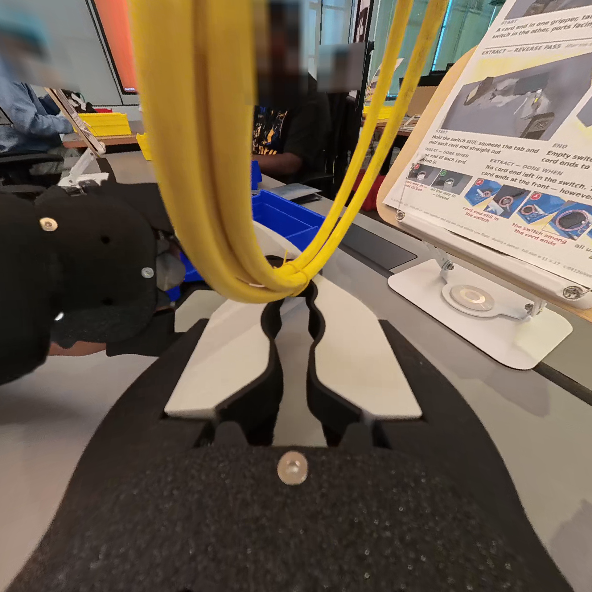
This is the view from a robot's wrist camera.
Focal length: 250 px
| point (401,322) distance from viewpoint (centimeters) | 37 |
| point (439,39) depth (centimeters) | 481 |
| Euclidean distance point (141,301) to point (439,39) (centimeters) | 741 |
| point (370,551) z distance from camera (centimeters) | 4 |
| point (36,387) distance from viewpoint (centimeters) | 29 |
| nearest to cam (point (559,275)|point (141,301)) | point (141,301) |
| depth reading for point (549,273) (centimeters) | 23 |
